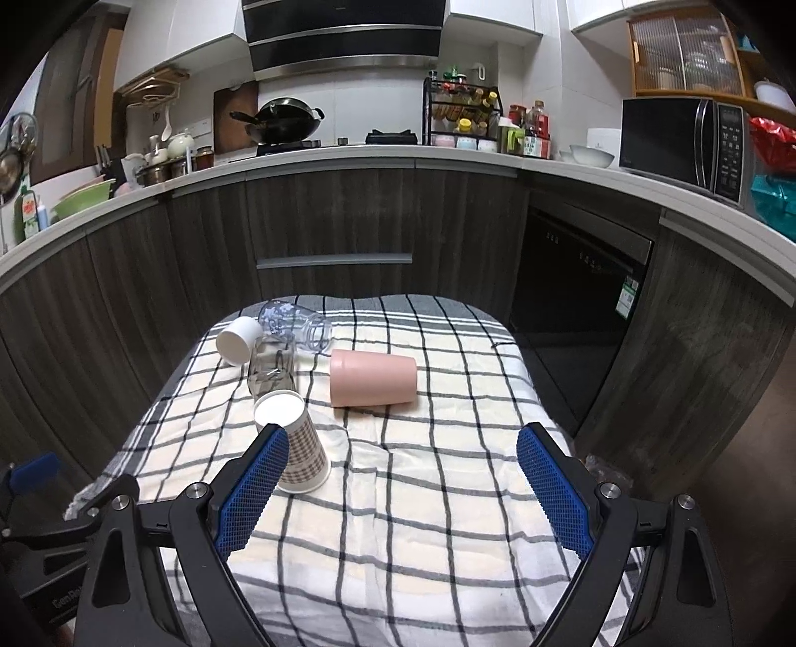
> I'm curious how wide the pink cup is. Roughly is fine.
Roughly 7 cm.
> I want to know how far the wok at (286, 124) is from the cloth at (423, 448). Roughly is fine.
123 cm
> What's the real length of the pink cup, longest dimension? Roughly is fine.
11 cm, roughly.
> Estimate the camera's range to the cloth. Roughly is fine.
Close to 33 cm.
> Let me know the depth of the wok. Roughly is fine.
Close to 92 cm.
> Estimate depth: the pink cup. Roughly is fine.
It's roughly 36 cm from the lens.
